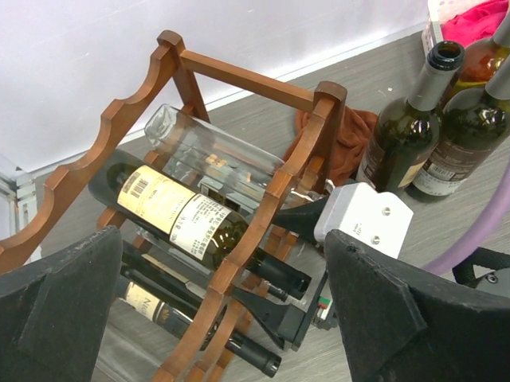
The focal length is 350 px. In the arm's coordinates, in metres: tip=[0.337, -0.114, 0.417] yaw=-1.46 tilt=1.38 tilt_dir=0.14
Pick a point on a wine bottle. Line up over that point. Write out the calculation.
Wine bottle: pixel (487, 52)
Where the gripper would land: (254, 304)
Gap right in the picture ≈ 0.286 m
Gap up in the picture ≈ 0.284 m
Picture right, in the arm's axes = (cos(yaw), sin(yaw)) = (cos(-1.46), sin(-1.46)) = (0.111, -0.994)
Picture up, in the arm's axes = (-sin(yaw), cos(yaw)) = (0.994, 0.111)
Move = gap right × picture right + gap up × picture up = 0.286 × (0.111, -0.994) + 0.284 × (0.994, 0.111) = (0.314, -0.253) m
Goal = tip + move = (0.337, -0.114) + (0.314, -0.253) = (0.651, -0.367) m
Length of the move = √(0.314² + (-0.253)²) = 0.403 m
Lined up before moving (within 0.02 m)? 0.403 ≥ 0.02, so no
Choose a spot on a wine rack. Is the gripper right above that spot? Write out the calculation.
Wine rack: pixel (177, 63)
Where the gripper would land: (254, 304)
Gap right in the picture ≈ -0.084 m
Gap up in the picture ≈ 0.293 m
Picture right, in the arm's axes = (cos(yaw), sin(yaw)) = (cos(-1.46), sin(-1.46)) = (0.111, -0.994)
Picture up, in the arm's axes = (-sin(yaw), cos(yaw)) = (0.994, 0.111)
Move = gap right × picture right + gap up × picture up = -0.084 × (0.111, -0.994) + 0.293 × (0.994, 0.111) = (0.282, 0.116) m
Goal = tip + move = (0.337, -0.114) + (0.282, 0.116) = (0.619, 0.002) m
Length of the move = √(0.282² + 0.116²) = 0.305 m
Lined up (within 0.02 m)? 0.305 ≥ 0.02, so no
